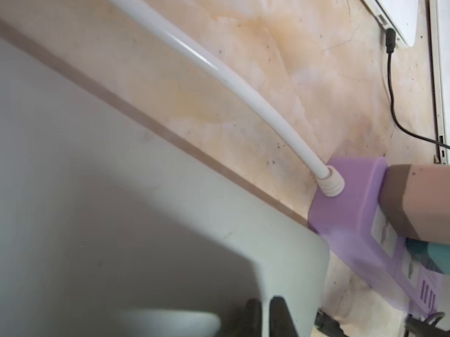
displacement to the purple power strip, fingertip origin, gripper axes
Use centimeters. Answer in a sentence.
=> From the current fingertip position, the purple power strip is reached by moving 4.4 centimetres right, 0.9 centimetres up and 4.1 centimetres forward.
